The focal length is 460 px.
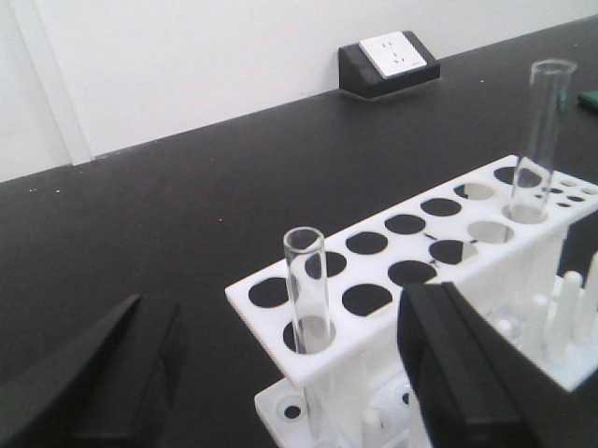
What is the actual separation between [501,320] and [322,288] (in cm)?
15.6

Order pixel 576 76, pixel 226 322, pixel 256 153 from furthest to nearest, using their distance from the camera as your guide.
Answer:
1. pixel 576 76
2. pixel 256 153
3. pixel 226 322

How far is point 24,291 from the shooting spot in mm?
409

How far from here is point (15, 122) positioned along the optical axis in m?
0.601

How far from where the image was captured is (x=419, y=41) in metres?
0.789

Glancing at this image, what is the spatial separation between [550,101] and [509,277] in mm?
99

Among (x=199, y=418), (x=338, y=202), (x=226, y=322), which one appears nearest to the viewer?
(x=199, y=418)

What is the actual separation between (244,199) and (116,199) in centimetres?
15.7

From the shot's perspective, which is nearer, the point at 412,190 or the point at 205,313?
the point at 205,313

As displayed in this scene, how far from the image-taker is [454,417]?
7.4cm

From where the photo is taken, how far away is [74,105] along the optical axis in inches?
24.56

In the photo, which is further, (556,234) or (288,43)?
(288,43)

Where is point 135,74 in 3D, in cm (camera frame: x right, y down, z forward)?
(-21.6, -18.3, 64.4)

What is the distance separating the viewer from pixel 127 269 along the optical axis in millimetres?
419

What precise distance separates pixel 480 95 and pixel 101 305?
592mm

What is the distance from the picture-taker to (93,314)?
0.373m

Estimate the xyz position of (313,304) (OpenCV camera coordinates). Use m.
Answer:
(0.009, 0.039, 0.180)

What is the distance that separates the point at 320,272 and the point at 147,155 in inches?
20.66

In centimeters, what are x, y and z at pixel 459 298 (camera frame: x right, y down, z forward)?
(3.7, 2.0, 10.2)

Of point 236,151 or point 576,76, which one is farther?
point 576,76

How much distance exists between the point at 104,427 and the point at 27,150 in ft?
2.121

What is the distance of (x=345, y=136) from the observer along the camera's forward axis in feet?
2.039

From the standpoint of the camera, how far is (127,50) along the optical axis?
62.7 centimetres
